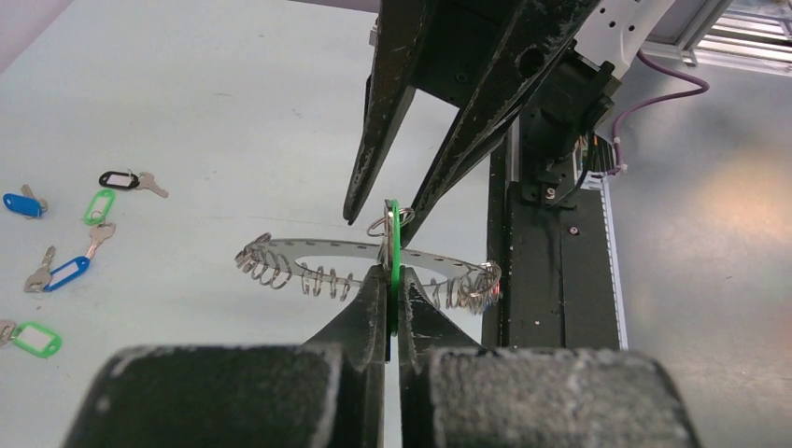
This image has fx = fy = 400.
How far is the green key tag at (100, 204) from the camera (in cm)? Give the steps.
True span: about 4.7 cm
Endpoints: (91, 225), (108, 190)
Span in the image = sqrt((108 - 91)^2 + (225 - 190)^2) = 39 px
Depth = focal length * true span / span in the image = 400 * 4.7 / 39 = 48.2 cm
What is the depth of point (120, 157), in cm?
50.6
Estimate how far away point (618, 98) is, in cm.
61.8
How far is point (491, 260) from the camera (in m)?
0.47
